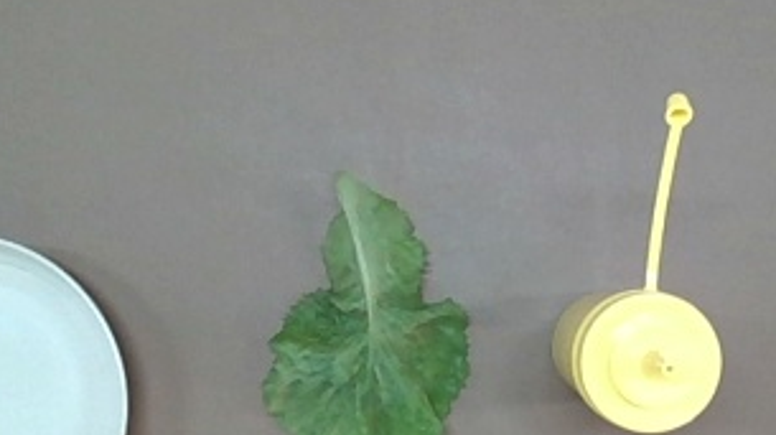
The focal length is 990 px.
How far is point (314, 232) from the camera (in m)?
0.593
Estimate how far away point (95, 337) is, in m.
0.583
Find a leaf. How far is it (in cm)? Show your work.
Location: (367, 377)
Opposite edges: (297, 301), (467, 371)
Size in pixels = sqrt((467 - 297)**2 + (371 - 301)**2) = 184 px
Physical size ~ 11.0 cm
Distance from the camera = focal length * physical size / size in pixels = 990 * 11.0 / 184 = 59.2 cm
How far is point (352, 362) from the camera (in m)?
0.579
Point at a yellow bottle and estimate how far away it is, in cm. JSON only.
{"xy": [639, 352], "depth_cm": 42.0}
